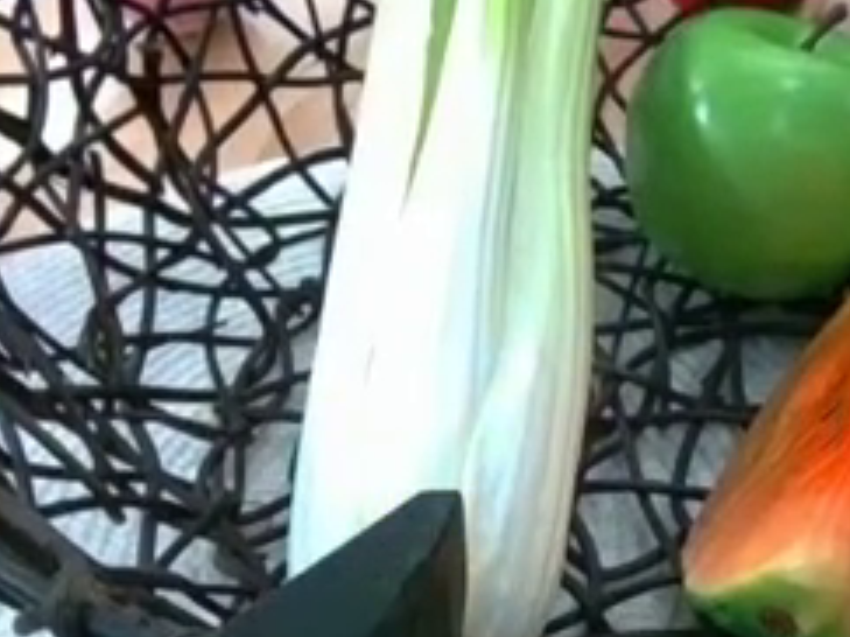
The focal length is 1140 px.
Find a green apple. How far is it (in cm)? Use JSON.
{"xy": [771, 145], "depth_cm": 29.0}
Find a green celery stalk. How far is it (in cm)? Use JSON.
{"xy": [484, 229], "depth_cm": 22.5}
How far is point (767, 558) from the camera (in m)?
0.19
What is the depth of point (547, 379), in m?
0.21
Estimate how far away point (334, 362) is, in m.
0.22
